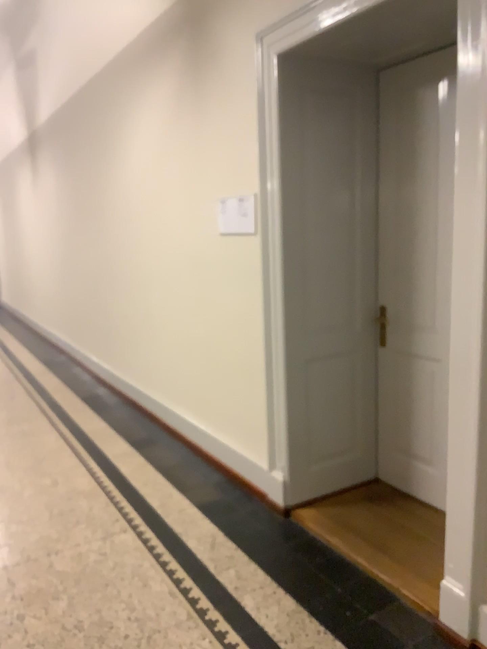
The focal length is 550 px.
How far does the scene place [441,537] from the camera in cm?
263

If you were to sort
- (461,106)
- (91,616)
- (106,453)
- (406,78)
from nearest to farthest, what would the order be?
(461,106)
(91,616)
(406,78)
(106,453)

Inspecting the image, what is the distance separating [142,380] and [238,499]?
202cm

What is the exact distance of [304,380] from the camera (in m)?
2.91

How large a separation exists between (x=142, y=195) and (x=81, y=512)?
251 centimetres

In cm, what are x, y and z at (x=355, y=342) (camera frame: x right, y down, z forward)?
(64, 14, 310)

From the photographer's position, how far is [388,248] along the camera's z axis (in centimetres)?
300

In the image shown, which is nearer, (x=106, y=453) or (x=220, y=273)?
(x=220, y=273)

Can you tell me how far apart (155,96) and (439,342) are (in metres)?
2.69

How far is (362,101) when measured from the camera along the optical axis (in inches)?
115

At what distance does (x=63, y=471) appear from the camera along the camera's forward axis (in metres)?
3.63

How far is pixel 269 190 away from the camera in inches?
111

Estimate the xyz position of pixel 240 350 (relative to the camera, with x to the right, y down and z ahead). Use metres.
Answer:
(-0.01, 0.19, 3.28)

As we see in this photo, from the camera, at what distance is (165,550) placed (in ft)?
8.83

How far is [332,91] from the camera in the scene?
9.19 feet

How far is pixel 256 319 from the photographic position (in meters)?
3.07

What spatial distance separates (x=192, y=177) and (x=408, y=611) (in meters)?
2.71

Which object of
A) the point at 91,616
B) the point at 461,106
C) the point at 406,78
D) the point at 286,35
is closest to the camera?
the point at 461,106

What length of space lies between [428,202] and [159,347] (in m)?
2.47

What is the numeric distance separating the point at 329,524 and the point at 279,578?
47 cm

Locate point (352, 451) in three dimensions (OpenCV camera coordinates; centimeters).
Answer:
(64, 78, 319)

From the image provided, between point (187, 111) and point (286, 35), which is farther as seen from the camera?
point (187, 111)

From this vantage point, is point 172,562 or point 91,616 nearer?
point 91,616
